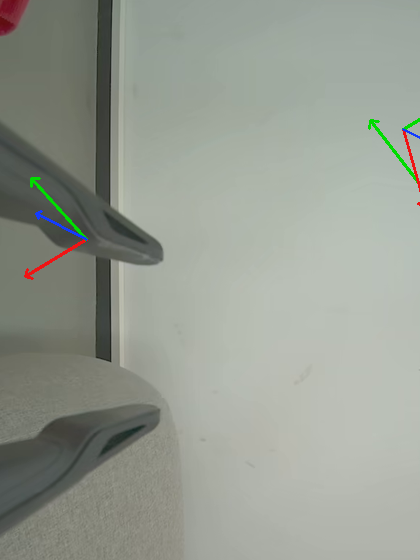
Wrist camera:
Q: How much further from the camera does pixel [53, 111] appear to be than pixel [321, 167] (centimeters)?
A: about 10.2 cm
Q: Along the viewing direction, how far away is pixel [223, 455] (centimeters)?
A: about 60.1 cm
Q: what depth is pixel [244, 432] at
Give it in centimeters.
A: about 59.1 cm
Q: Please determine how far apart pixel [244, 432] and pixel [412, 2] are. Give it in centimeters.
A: about 69.2 cm
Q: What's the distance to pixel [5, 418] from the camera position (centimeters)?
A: about 23.2 cm
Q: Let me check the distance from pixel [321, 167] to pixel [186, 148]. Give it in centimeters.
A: about 25.0 cm
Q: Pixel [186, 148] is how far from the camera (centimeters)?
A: about 70.9 cm
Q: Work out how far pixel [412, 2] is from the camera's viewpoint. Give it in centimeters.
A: about 58.0 cm
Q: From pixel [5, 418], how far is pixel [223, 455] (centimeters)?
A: about 46.0 cm
